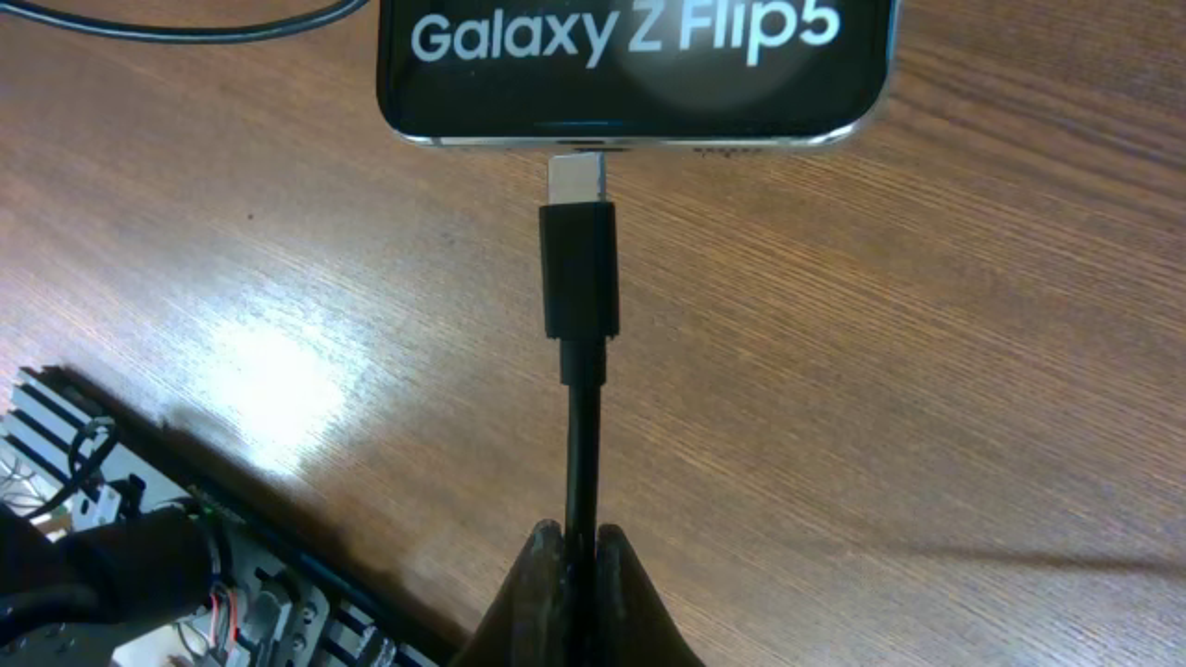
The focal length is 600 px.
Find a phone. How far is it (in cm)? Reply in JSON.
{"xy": [508, 73], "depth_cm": 8.3}
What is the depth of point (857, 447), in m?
0.262
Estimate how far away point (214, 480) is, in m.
0.379
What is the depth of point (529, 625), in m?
0.062
